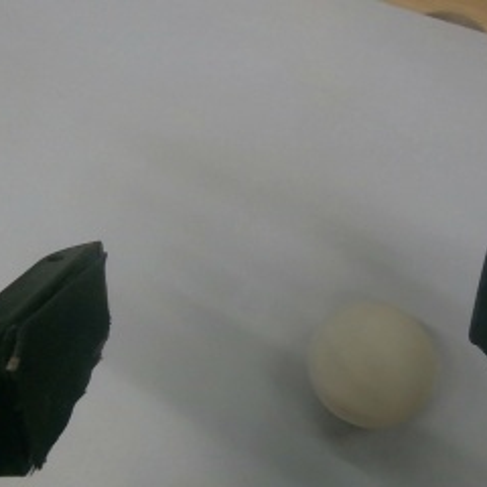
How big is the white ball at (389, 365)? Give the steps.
Actual size ≈ 3.8 cm
Edges: (309, 365), (435, 365)
Size in the image = 435 - 309 = 126 px
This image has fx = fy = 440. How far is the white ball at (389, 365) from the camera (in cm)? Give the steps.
Distance = focal length × actual size / size in the image = 440 × 3.8 / 126 = 13.3 cm
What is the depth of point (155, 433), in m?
0.16
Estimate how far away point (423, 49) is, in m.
0.24
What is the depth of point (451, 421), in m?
0.15
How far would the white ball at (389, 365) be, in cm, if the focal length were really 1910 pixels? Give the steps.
Distance = focal length × actual size / size in the image = 1910 × 3.8 / 126 = 57.6 cm
